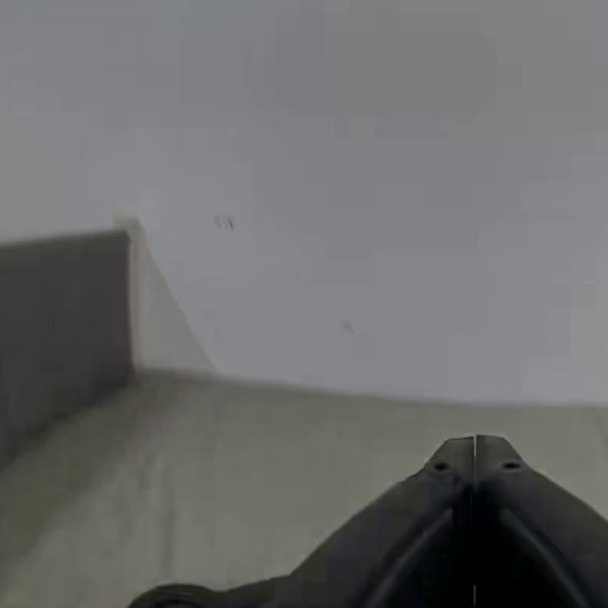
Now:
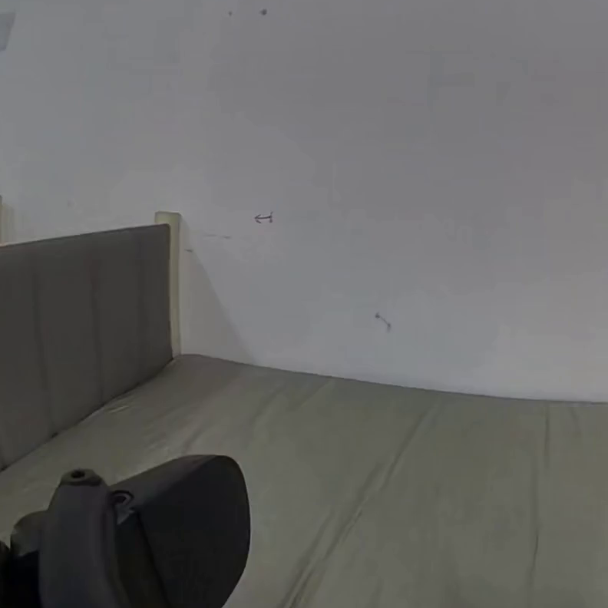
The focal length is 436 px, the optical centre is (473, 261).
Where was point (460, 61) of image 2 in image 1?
[424, 64]
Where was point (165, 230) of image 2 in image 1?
[124, 237]
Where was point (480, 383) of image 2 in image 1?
[449, 390]
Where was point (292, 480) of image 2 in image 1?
[260, 493]
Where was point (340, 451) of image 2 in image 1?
[308, 462]
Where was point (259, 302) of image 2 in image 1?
[221, 311]
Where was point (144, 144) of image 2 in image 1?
[105, 149]
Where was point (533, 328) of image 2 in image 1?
[501, 333]
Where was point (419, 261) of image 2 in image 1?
[384, 266]
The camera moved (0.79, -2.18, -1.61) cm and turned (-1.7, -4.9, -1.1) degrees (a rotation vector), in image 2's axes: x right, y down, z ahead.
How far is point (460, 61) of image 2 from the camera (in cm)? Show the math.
Same point in image 1: (424, 64)
Lens distortion: too large to triangulate
Depth by eye ≈ 99.2 cm
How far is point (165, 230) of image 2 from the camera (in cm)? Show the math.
Same point in image 1: (124, 237)
Lens distortion: too large to triangulate
Depth by eye ≈ 93.5 cm
